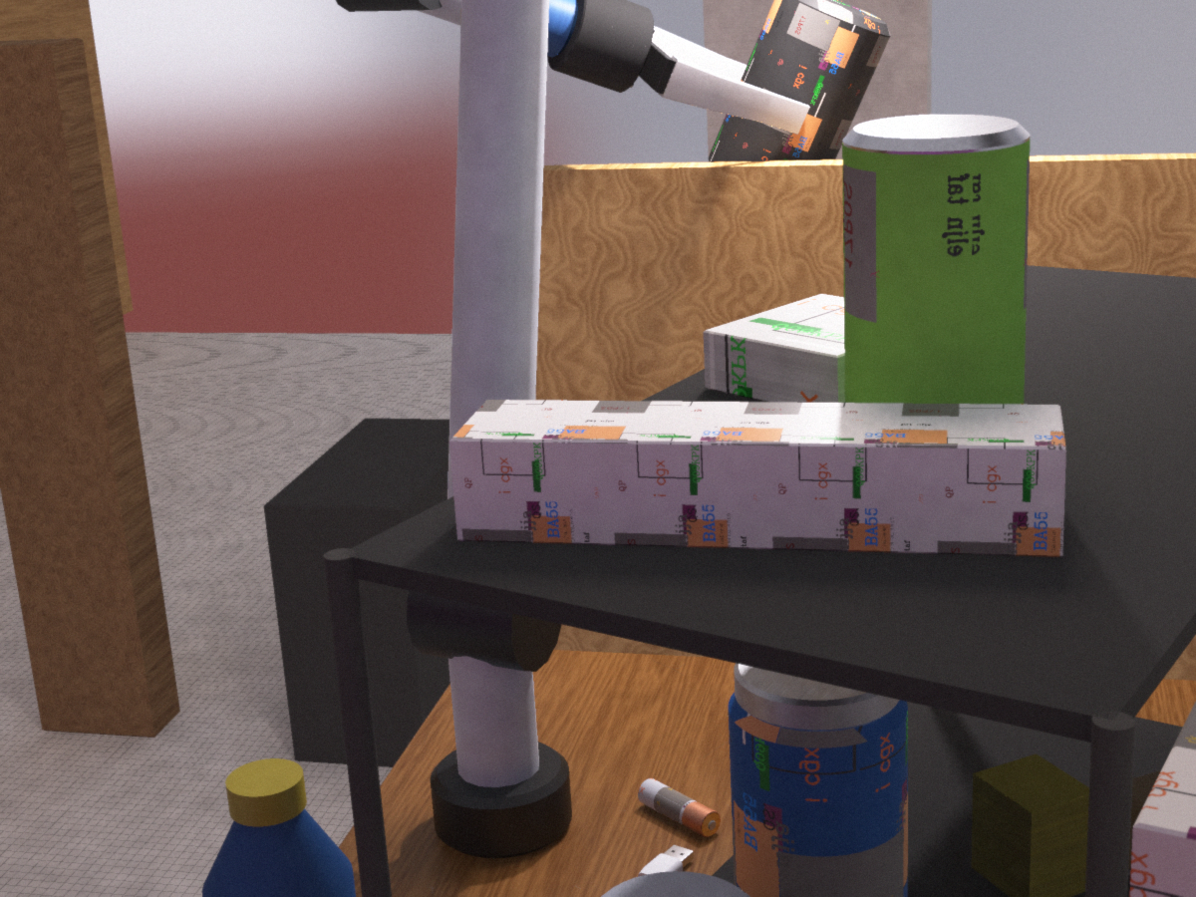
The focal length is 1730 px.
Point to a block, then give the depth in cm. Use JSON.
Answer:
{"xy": [1030, 828], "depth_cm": 79.4}

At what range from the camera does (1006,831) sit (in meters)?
0.812

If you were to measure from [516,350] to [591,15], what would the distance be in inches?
13.55

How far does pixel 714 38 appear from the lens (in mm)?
3280

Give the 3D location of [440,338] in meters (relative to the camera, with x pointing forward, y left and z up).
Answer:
(5.506, 0.504, 0.351)

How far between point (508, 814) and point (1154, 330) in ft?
1.299

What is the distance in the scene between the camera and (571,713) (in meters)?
1.043

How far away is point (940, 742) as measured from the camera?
968 mm

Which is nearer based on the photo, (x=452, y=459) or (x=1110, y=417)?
(x=452, y=459)

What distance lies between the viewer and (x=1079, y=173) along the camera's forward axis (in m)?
1.101

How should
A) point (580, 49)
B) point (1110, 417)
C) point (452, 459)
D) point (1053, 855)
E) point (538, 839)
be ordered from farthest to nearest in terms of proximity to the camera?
point (580, 49) > point (538, 839) > point (1053, 855) > point (1110, 417) > point (452, 459)

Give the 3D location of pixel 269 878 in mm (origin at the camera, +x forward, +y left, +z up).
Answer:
(662, 126, -165)

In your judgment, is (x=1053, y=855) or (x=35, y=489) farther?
(x=35, y=489)

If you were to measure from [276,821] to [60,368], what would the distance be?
226.2cm

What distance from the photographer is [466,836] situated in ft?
2.913

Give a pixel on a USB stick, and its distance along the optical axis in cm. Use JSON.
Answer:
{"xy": [669, 861], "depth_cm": 86.6}

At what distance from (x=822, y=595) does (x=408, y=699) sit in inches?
90.80

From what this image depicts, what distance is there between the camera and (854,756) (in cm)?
73.8

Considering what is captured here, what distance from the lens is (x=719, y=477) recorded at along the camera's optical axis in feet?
1.849
